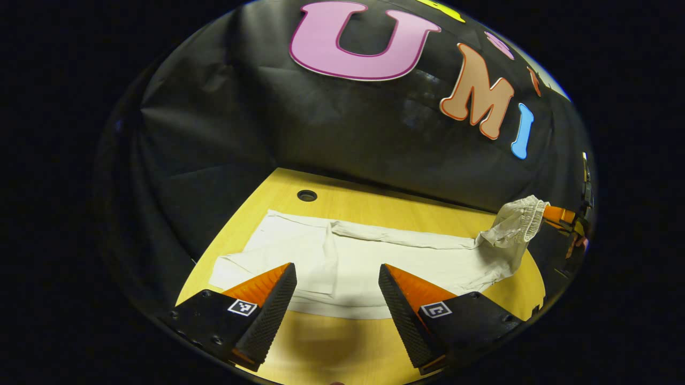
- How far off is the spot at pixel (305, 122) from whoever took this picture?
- Its depth is about 0.365 m.
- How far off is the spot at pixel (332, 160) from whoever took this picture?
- Its depth is about 0.448 m.
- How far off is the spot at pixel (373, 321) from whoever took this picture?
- Its depth is about 0.193 m.
